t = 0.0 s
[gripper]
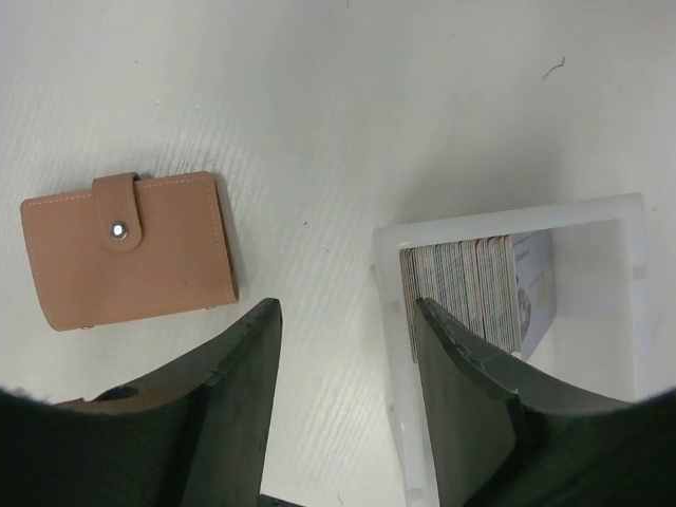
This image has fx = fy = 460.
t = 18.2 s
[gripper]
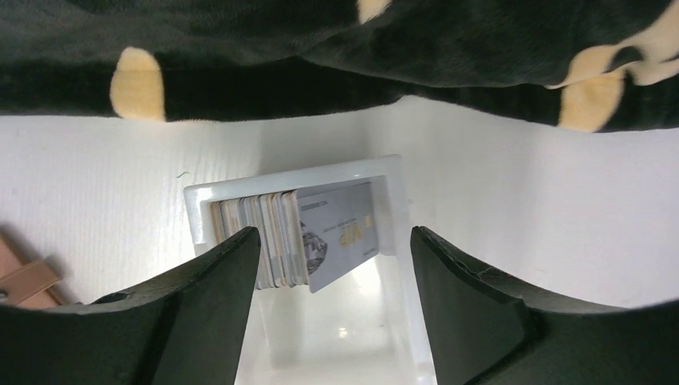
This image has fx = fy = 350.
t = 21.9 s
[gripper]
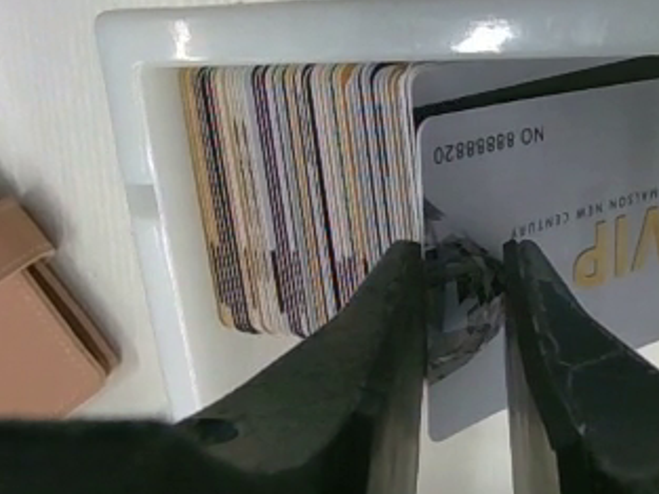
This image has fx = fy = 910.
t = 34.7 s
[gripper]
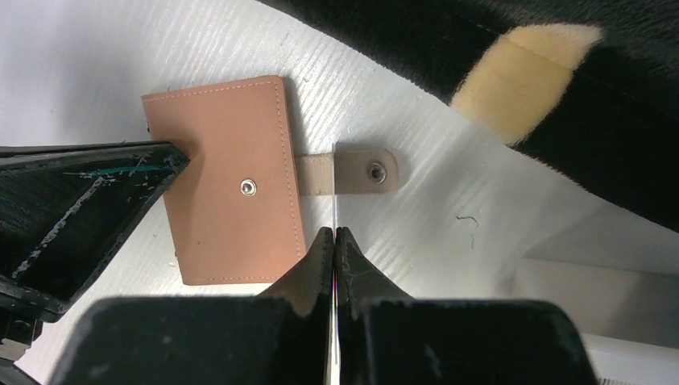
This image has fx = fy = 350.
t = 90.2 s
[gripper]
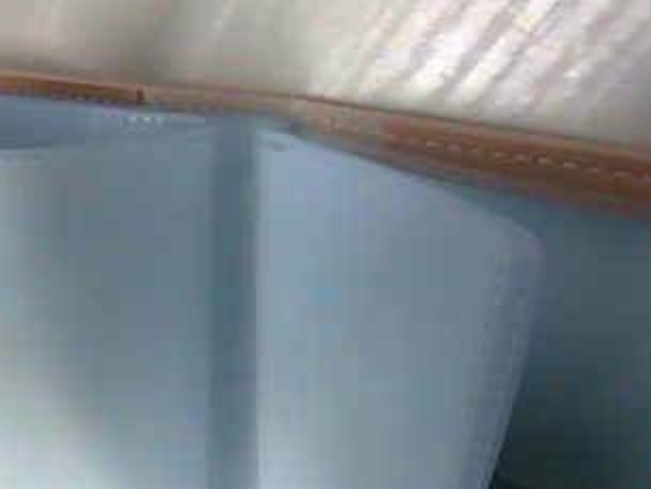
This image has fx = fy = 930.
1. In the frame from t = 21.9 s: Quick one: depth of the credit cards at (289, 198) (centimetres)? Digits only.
16.1
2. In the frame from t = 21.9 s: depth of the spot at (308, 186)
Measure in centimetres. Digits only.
15.6
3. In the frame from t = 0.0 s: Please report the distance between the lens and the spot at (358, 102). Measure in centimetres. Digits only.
26.2
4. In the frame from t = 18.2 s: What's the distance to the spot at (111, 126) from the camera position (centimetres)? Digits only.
25.5
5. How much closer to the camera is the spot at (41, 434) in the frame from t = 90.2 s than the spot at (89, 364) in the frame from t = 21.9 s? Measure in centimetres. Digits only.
15.7
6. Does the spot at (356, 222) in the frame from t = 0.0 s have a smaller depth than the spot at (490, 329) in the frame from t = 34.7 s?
no
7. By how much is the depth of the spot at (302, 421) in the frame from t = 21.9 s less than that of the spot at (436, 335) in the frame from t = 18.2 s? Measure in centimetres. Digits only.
3.3
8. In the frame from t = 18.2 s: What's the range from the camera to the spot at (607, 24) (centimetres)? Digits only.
16.4
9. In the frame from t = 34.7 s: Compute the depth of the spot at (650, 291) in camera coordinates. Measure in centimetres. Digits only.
14.7
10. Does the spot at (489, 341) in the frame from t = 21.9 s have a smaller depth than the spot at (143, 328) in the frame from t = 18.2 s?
no
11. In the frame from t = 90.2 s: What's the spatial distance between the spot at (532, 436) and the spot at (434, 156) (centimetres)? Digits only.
4.2
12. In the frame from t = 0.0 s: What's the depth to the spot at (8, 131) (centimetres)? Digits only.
26.1
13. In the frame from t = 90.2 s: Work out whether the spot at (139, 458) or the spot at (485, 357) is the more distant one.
spot at (139, 458)
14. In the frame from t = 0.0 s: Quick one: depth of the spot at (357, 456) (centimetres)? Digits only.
28.7
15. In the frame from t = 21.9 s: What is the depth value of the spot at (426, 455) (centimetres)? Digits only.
26.7
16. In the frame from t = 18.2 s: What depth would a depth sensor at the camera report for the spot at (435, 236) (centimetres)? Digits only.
12.8
